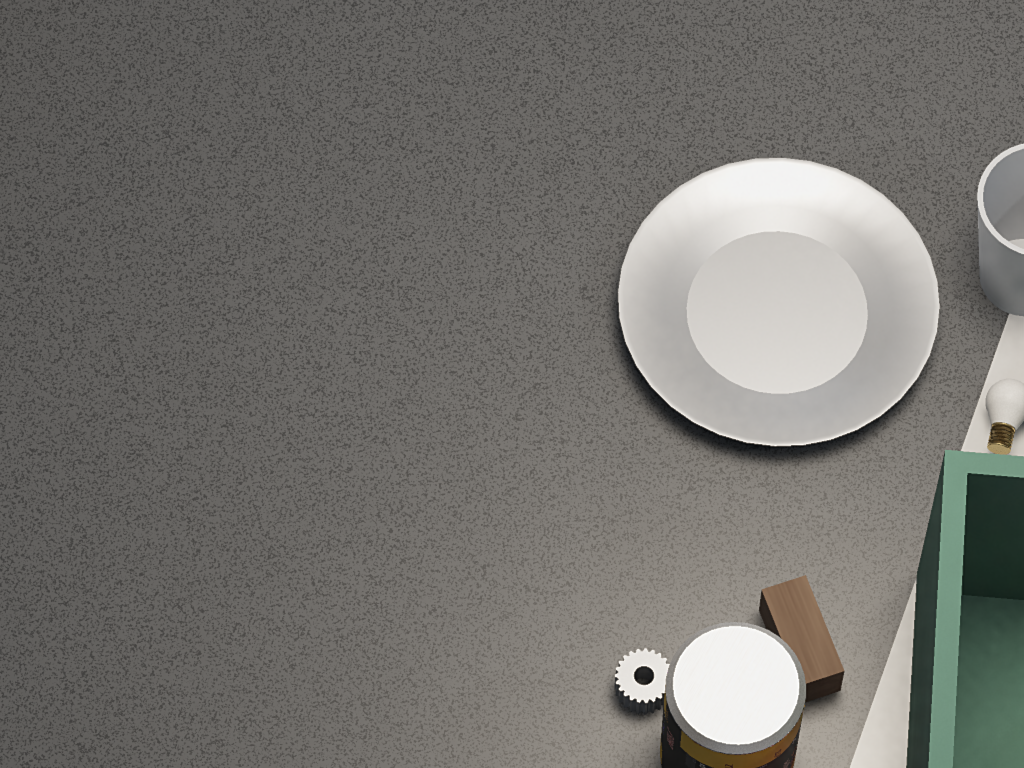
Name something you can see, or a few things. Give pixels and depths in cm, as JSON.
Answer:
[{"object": "gear", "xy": [636, 671], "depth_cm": 218.8}, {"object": "can", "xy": [732, 700], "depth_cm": 207.9}]

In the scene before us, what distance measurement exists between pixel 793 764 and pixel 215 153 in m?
0.51

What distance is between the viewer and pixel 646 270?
90.19 inches

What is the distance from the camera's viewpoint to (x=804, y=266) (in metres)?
2.30

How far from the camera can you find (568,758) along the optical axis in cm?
218.2

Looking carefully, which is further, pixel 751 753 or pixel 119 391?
pixel 119 391

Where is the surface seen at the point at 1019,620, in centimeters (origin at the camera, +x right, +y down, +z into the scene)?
(28.3, 13.2, 221.0)

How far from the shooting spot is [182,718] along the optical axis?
7.196 ft

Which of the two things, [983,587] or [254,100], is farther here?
[254,100]

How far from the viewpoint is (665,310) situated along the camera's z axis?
228.7 centimetres

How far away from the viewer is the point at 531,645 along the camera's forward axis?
2210mm

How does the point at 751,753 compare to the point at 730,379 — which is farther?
the point at 730,379

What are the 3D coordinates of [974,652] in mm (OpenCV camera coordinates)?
(257, 149, 2203)

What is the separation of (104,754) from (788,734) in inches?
15.14

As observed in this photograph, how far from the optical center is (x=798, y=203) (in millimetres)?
2314

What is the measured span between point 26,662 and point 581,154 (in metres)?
0.45

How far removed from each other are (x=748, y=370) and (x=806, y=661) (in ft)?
0.63

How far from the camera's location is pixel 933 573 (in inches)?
82.00
